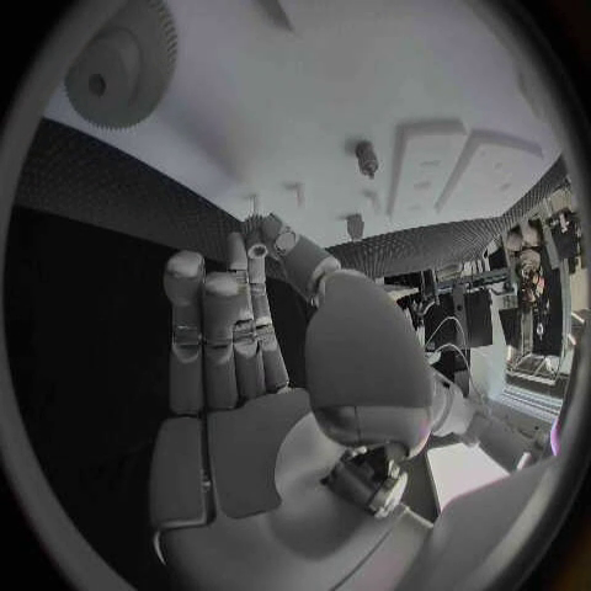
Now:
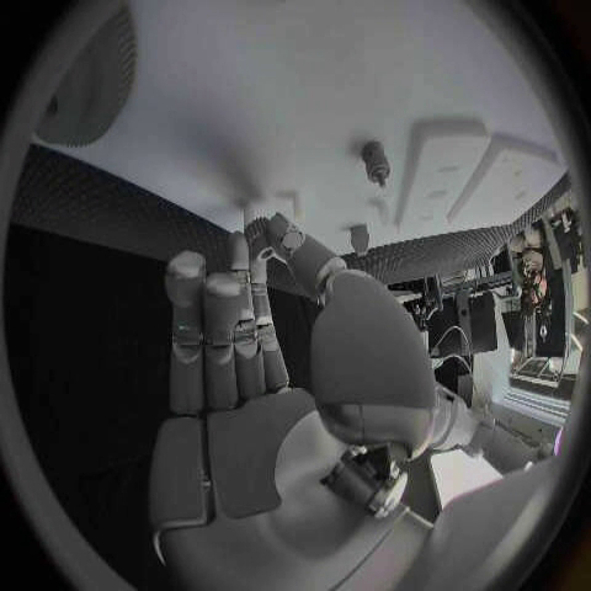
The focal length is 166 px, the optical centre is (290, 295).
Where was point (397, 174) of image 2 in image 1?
[385, 168]
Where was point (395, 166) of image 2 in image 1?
[384, 162]
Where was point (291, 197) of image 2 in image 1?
[295, 188]
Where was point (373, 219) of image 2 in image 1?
[367, 209]
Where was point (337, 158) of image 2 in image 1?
[334, 154]
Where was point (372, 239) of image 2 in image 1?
[367, 227]
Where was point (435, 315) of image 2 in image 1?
[431, 310]
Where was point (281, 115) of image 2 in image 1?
[287, 118]
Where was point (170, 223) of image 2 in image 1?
[181, 211]
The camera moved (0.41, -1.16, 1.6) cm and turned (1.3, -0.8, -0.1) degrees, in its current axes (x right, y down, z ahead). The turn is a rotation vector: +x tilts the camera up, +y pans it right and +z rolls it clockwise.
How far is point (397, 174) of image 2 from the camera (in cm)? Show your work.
Match in image 1: (385, 168)
Lens distortion: too large to triangulate
Estimated depth: about 9.2 cm
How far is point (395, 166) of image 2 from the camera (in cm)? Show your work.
Match in image 1: (384, 162)
Lens distortion: too large to triangulate
Estimated depth: about 8.6 cm
